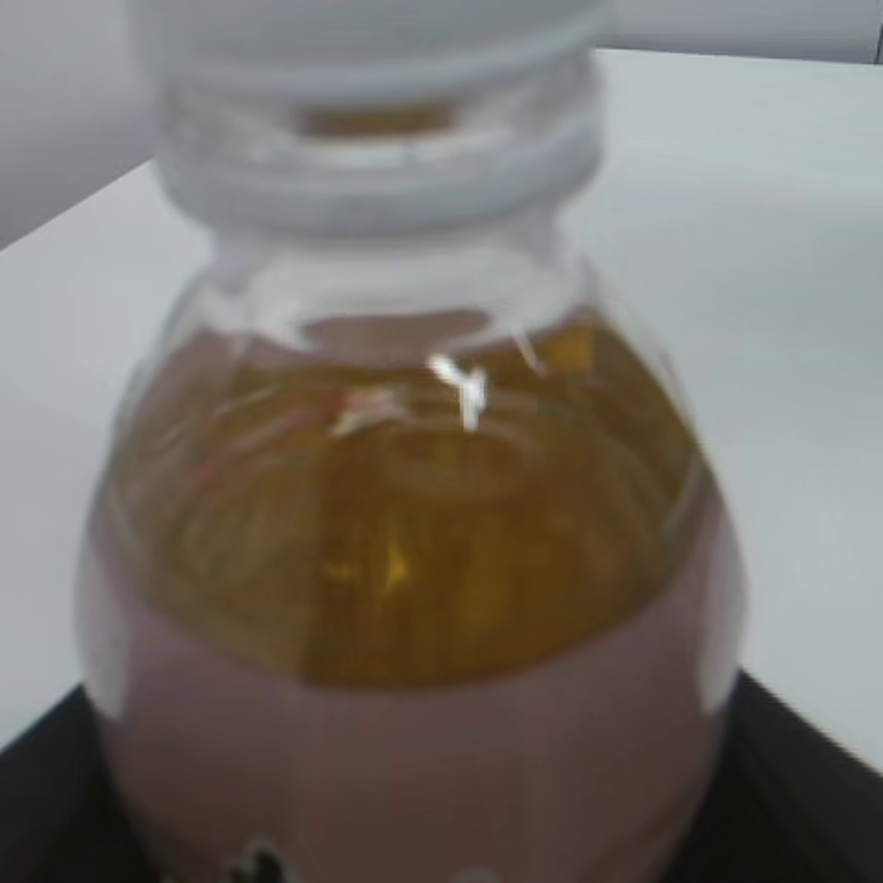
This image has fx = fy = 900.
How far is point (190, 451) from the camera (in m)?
0.342
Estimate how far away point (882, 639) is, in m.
0.257
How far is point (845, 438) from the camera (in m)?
0.320
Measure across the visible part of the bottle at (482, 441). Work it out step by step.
True size ≈ 22.3 cm
Edge pixels: (114, 441), (696, 441)
Apparent size = 696 - 114 = 582 px
